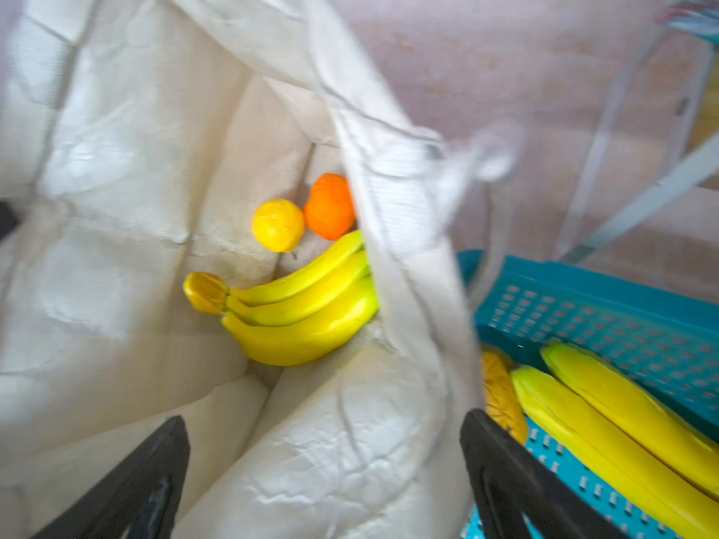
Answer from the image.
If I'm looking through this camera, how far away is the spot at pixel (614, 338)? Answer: 224 millimetres
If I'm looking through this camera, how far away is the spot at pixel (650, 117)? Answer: 315 millimetres
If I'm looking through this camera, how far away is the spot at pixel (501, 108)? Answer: 355 millimetres
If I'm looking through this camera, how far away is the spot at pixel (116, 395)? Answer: 209 millimetres
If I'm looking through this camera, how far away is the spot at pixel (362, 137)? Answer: 108 millimetres
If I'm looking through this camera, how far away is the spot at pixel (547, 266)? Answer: 208 millimetres
